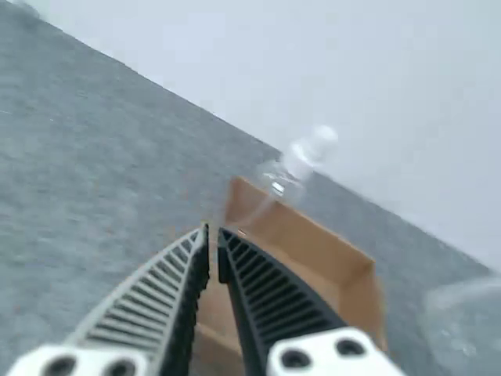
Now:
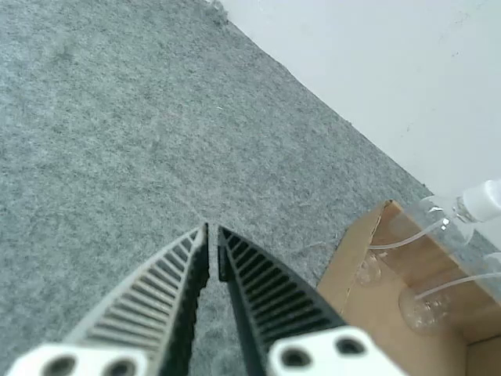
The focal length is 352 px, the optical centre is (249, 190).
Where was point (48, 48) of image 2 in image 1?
out of view
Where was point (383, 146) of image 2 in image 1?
[236, 123]
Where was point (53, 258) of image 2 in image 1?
out of view
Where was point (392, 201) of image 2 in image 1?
[240, 177]
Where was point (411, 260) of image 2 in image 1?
[270, 223]
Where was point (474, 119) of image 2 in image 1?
[303, 86]
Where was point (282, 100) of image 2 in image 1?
[123, 97]
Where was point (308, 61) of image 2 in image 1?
[143, 53]
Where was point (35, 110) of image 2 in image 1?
out of view
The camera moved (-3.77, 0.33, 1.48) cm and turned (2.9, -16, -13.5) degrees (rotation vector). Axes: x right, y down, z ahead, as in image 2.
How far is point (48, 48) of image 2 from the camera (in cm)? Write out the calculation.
Match in image 1: out of view, so can't triangulate
Estimated depth ~ 27.3 cm
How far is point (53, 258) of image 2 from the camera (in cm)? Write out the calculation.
Match in image 1: out of view, so can't triangulate
Estimated depth ~ 19.5 cm
